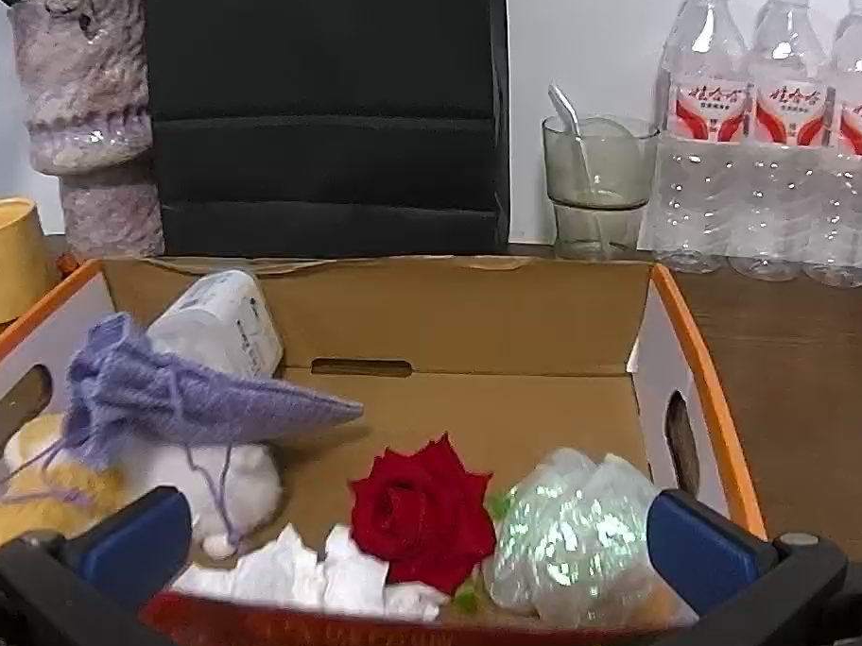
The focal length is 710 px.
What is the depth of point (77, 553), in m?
0.09
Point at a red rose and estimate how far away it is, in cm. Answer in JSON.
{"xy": [420, 512], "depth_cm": 24.5}
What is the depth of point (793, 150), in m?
0.44
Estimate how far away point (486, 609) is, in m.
0.23
